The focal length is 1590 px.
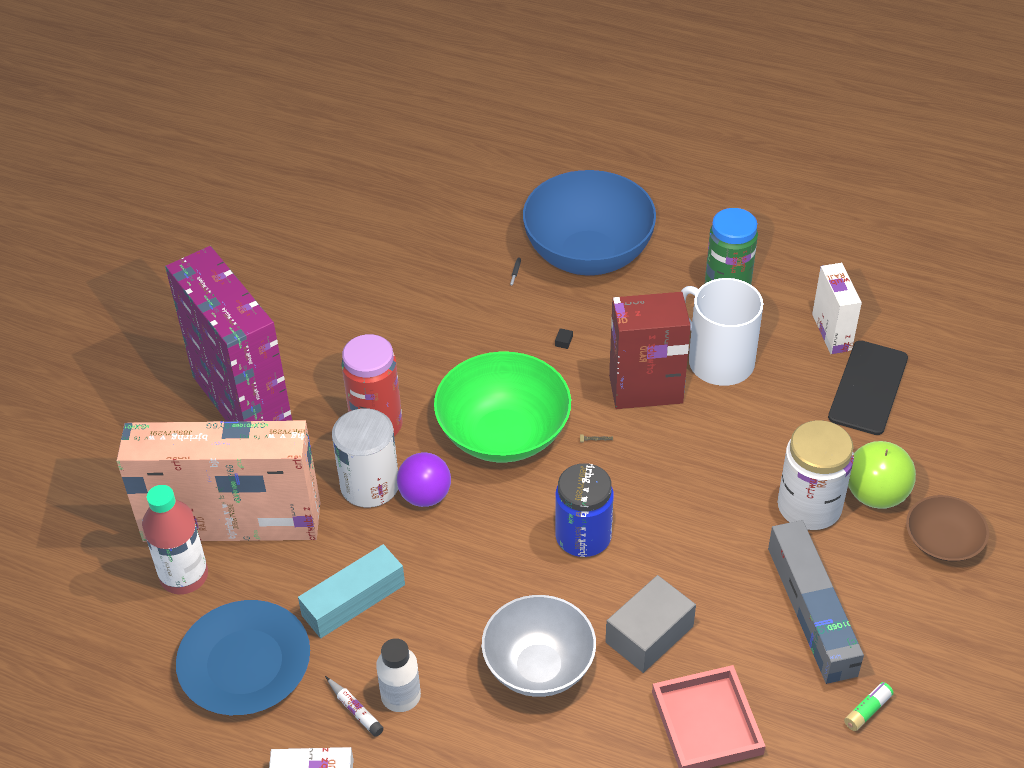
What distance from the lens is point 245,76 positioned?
2554 mm

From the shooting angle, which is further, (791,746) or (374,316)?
(374,316)

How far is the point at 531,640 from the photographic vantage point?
72.36 inches

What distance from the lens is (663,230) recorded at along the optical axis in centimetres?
229.8

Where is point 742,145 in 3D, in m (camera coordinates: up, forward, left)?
(0.362, 2.419, -0.350)

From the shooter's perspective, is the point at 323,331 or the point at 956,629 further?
the point at 323,331

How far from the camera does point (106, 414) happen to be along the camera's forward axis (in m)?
2.085

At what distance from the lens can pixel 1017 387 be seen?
2.087m

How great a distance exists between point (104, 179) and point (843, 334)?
1.116 metres

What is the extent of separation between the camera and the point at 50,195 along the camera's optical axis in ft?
7.784

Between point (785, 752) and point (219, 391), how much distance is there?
2.718 feet

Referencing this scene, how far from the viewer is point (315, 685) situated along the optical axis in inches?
71.23

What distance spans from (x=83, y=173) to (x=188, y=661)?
0.907 meters

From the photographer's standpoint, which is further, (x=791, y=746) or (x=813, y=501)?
(x=813, y=501)

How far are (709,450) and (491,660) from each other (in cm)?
42.5

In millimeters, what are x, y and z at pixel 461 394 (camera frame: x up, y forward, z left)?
(-14, 2060, 65)

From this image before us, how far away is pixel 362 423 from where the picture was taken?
1.922m
